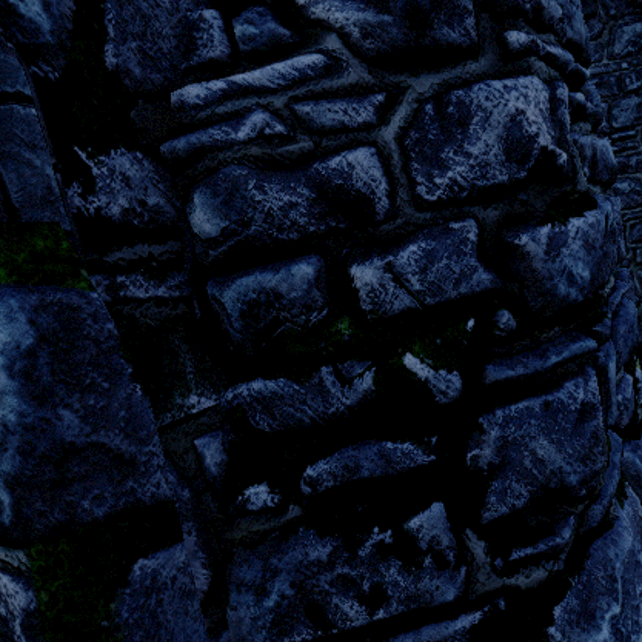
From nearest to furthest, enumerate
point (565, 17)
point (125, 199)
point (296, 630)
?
1. point (125, 199)
2. point (296, 630)
3. point (565, 17)

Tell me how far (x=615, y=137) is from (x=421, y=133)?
9.40 meters

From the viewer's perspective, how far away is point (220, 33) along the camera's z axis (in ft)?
5.70

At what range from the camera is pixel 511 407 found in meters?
1.94

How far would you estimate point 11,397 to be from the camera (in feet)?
3.39

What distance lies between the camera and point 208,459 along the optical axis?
1.66 m

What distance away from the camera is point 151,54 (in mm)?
1577

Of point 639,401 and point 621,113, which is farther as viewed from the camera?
point 621,113

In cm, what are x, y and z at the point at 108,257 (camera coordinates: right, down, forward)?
(-63, -19, 139)

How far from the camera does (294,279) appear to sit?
5.55 feet

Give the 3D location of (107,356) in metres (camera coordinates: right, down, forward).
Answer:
(-0.53, 0.09, 1.18)

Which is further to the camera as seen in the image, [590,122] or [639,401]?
[639,401]

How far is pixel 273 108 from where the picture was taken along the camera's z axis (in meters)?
1.58

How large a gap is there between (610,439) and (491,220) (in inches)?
56.1

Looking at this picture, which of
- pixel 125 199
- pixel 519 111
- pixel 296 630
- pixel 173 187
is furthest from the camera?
pixel 519 111

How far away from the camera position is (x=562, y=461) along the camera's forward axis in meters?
1.98

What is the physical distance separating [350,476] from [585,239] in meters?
1.33

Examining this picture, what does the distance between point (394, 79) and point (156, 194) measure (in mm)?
946

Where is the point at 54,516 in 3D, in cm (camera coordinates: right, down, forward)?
(-59, 43, 106)

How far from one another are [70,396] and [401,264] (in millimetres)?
1163

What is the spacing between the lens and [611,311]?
8.73ft

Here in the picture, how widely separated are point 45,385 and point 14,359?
9 centimetres

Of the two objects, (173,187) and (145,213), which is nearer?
(145,213)
